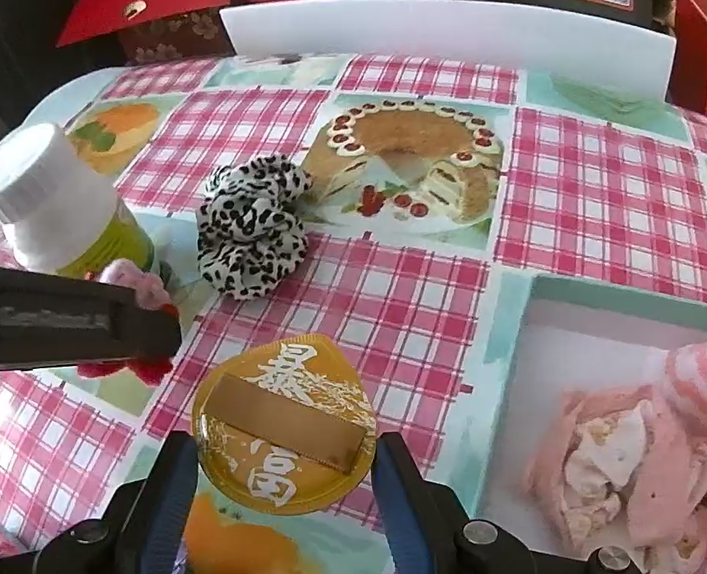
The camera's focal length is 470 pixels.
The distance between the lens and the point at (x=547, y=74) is 28.3 centimeters.
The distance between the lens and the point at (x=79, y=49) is 55.2 centimeters.
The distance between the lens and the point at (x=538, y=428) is 15.6 centimeters.
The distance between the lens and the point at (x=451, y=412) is 17.0 centimeters.
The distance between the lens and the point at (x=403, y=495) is 9.0 centimeters.
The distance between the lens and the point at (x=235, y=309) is 21.4 centimeters.
